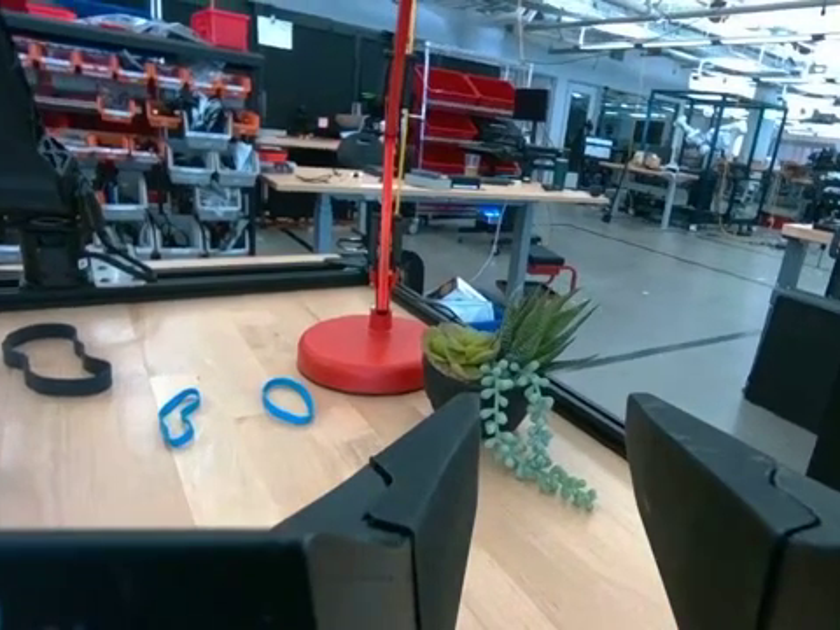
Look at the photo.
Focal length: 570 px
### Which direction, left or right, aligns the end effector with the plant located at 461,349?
Left, as far as I can tell.

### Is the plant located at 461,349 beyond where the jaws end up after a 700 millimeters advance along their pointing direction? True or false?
False.

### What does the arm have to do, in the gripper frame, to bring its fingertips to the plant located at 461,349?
Move 39 millimeters to the left, 123 millimeters down and 310 millimeters forward.

